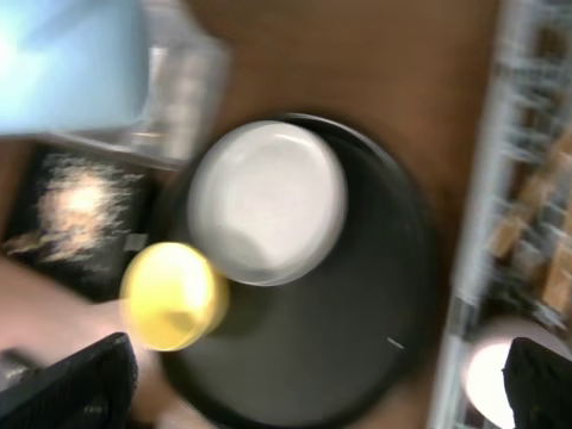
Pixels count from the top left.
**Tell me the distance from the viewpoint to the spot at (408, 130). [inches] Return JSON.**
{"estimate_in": 15.9}

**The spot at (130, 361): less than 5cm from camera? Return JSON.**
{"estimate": false}

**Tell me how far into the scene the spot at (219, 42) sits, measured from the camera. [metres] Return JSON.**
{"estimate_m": 0.547}

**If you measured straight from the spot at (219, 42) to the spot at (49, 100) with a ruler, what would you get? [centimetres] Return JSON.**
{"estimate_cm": 43.8}

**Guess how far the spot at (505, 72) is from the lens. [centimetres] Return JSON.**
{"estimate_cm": 27.1}

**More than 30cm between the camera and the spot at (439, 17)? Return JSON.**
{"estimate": true}

